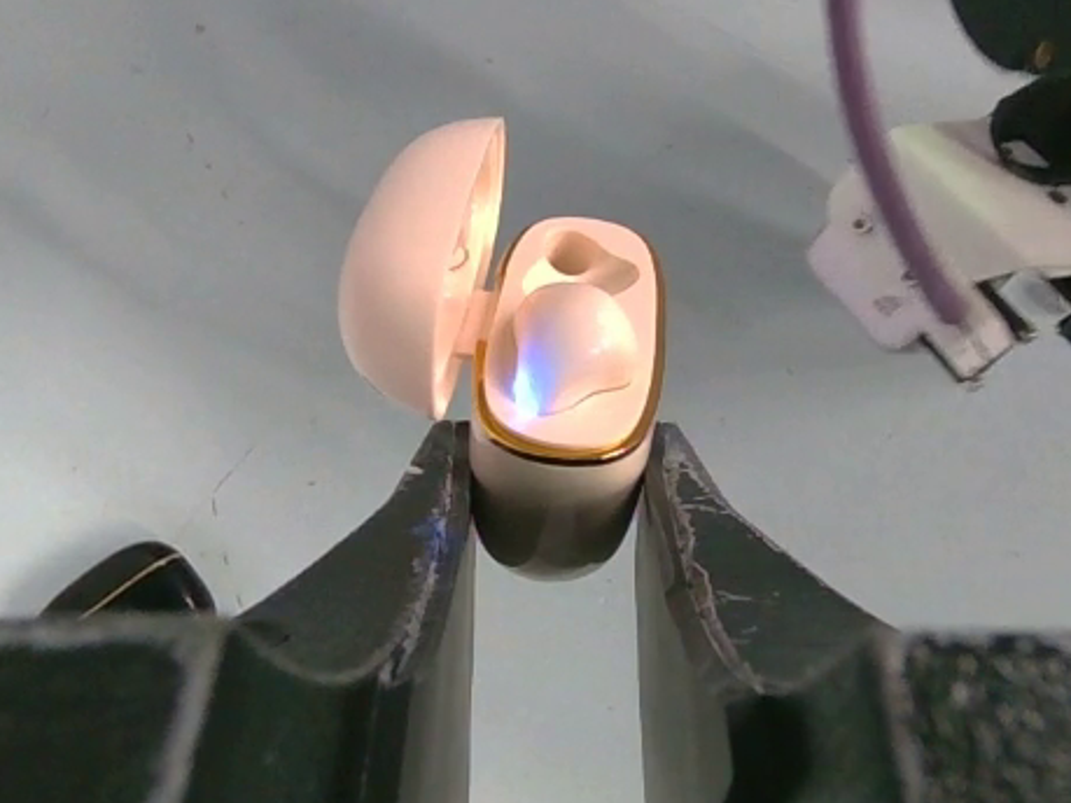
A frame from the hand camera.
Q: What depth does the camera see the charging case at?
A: About 5 inches.
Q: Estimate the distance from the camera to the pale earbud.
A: About 4 inches.
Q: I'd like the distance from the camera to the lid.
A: About 5 inches.
